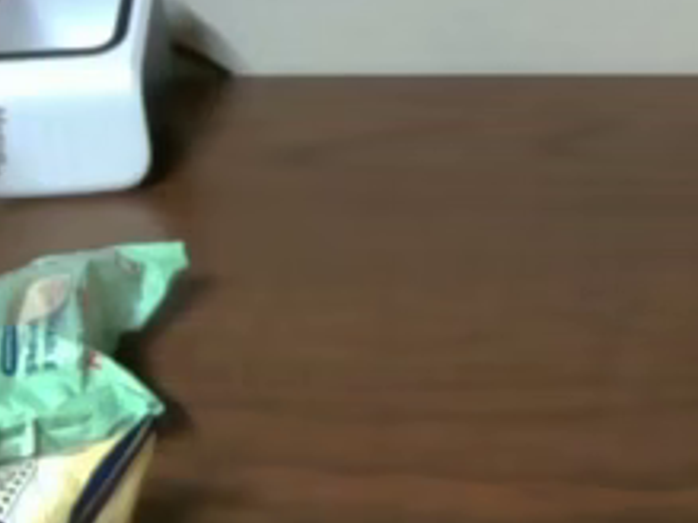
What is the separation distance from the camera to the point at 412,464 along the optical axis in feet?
1.110

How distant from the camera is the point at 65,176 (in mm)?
513

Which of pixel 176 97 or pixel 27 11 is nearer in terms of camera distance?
pixel 27 11

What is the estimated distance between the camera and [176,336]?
0.414 metres

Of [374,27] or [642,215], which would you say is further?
[374,27]

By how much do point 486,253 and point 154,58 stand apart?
20.0 centimetres

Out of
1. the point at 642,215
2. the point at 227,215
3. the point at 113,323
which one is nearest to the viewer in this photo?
the point at 113,323

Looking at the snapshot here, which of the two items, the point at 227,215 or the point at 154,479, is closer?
the point at 154,479

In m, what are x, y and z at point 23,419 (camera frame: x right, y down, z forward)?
(-0.096, 0.048, 0.337)

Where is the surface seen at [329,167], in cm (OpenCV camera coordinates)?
(-0.7, -4.6, 51.9)

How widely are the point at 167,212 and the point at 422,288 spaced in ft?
0.460

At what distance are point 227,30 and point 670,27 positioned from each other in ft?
0.839

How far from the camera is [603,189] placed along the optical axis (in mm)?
471

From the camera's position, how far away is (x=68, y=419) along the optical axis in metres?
0.339

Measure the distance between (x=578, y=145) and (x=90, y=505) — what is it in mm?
317

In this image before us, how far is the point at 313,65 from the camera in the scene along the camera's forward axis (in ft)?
2.035

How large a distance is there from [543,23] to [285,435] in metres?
0.321

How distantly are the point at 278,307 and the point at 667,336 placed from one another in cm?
15.3

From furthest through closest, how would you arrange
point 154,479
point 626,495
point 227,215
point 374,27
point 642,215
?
point 374,27
point 227,215
point 642,215
point 154,479
point 626,495

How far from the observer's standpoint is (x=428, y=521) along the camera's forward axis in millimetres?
316

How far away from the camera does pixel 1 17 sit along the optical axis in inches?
20.78

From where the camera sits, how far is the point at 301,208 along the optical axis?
488mm

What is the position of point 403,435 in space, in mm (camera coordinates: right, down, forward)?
(19, 58, 351)
